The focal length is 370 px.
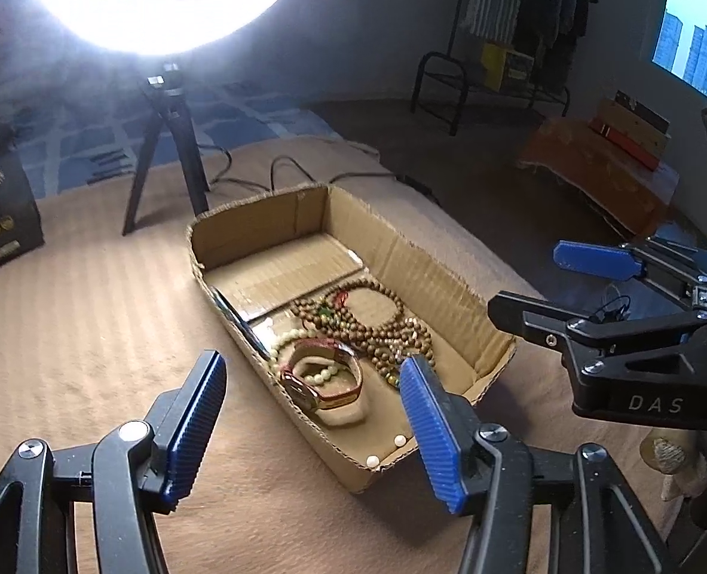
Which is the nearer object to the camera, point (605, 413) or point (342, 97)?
point (605, 413)

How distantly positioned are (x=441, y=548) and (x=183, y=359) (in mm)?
249

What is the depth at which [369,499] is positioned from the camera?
22.7 cm

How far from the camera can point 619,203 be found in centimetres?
121.6

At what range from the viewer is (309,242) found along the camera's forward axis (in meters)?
0.40

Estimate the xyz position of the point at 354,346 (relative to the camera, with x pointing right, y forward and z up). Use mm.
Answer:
(1, 309, -50)

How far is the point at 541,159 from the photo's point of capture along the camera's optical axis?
56.41 inches

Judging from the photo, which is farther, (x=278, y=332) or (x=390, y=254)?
(x=390, y=254)

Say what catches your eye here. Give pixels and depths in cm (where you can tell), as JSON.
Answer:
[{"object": "pale cushion", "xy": [324, 382]}, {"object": "open cardboard box", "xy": [435, 266], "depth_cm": 32.3}]

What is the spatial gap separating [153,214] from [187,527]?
35.6 centimetres

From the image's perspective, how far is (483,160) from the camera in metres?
1.55

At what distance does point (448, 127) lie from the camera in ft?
5.86

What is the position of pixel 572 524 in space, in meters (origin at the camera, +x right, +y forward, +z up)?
(0.046, 0.053, -0.048)

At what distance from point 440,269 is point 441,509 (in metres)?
0.20

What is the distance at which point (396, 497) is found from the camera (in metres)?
0.23

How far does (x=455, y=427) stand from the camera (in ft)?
0.27

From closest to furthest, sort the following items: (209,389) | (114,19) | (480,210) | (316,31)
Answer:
(209,389)
(114,19)
(480,210)
(316,31)

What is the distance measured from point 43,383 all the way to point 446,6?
2.43 m
